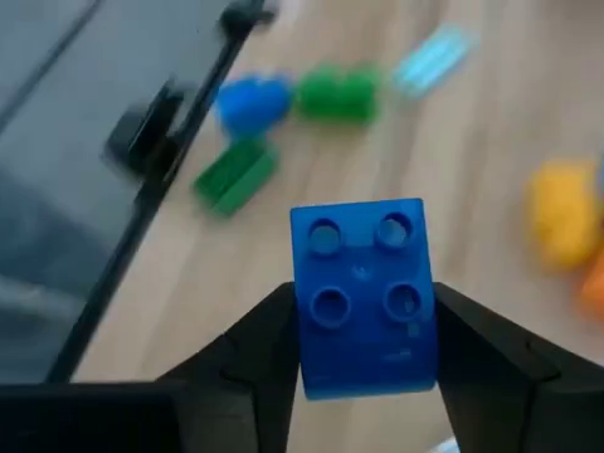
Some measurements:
**Question:** Planning a pinch grasp: is the green brick at column 228, row 183 narrower than the 7cm finger gap? Yes or no?
**Answer:** yes

**Question:** Compute the real length of the small blue brick at column 360, row 246.
**Answer:** approximately 4.4cm

**Question:** Does the small blue brick at column 360, row 246 fit in 7cm of space side to side? Yes or no?
**Answer:** yes

**Question:** Figure out the length of the green brick at column 228, row 183.
**Answer:** approximately 6.1cm

**Question:** I'd like the distance from the camera to the small blue brick at column 360, row 246.
**Answer:** approximately 9.3cm

